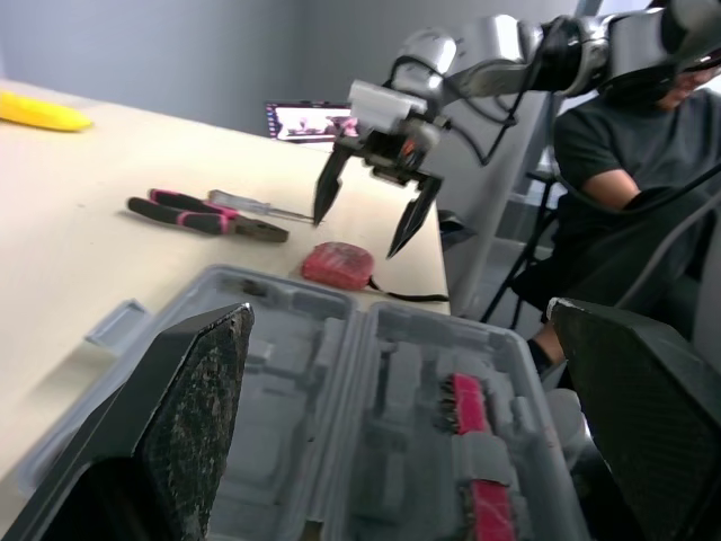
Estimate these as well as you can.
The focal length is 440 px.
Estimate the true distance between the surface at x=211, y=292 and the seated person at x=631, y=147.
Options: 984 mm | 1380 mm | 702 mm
984 mm
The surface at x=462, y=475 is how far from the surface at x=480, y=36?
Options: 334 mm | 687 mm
334 mm
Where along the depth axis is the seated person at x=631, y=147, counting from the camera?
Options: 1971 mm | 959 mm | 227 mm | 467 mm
959 mm
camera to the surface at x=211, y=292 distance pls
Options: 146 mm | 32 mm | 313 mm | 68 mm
313 mm
